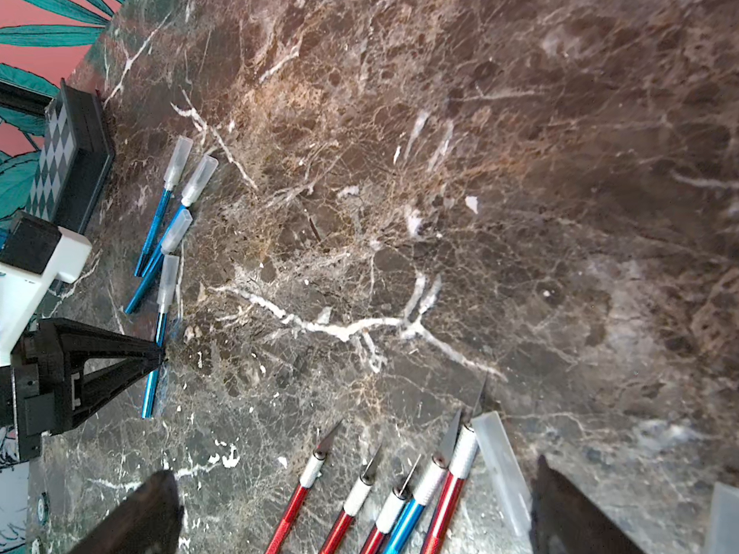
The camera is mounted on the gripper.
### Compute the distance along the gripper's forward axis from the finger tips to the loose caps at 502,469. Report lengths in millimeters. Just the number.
41

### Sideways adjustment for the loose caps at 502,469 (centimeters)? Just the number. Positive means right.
5.7

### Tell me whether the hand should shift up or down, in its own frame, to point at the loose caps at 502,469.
down

